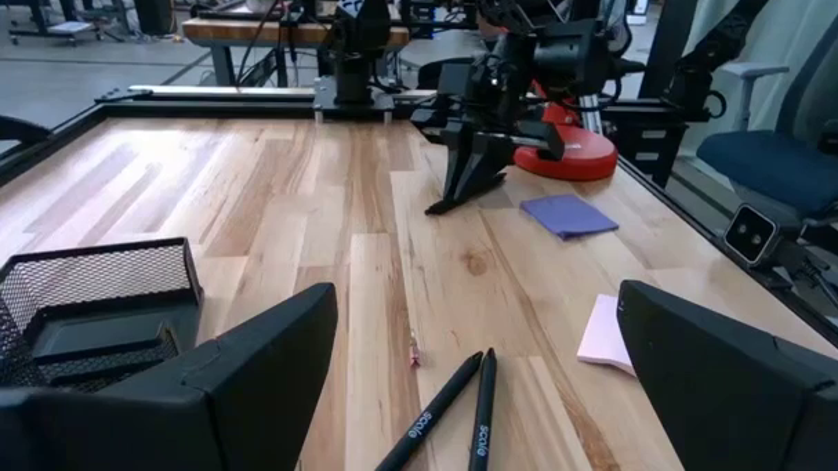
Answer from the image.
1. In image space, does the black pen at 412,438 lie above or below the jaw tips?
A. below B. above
A
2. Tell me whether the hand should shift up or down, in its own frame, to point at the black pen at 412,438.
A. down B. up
A
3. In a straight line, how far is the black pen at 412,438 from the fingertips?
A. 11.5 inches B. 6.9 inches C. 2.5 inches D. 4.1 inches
B
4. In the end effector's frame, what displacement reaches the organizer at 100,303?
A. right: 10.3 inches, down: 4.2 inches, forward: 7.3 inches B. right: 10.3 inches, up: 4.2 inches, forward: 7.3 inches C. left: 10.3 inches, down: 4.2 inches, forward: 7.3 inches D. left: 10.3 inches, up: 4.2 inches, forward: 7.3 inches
C
